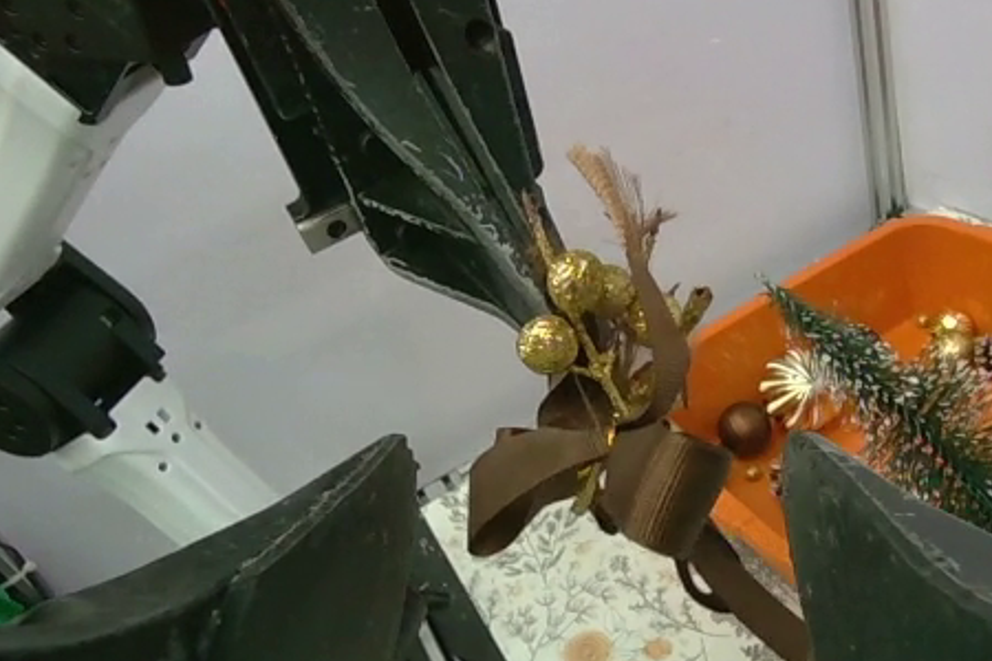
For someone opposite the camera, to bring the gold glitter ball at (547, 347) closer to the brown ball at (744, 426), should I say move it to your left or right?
left
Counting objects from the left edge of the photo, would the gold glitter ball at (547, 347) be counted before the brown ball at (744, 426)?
yes
